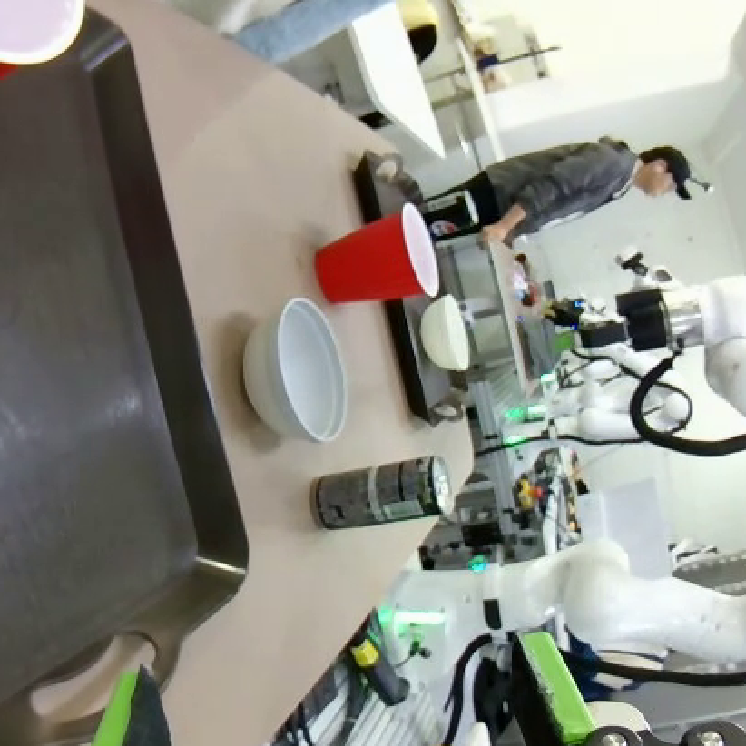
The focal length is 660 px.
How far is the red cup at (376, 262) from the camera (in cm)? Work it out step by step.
Real size ≈ 7.2 cm
Opposite edges: (373, 224), (379, 300)
Size in the image = √((379 - 373)² + (300 - 224)²) = 76 px
Distance from the camera = focal length × real size / size in the image = 660 × 7.2 / 76 = 62.5 cm
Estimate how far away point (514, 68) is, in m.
3.144
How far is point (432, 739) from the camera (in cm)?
114.2
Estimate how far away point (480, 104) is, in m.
3.067
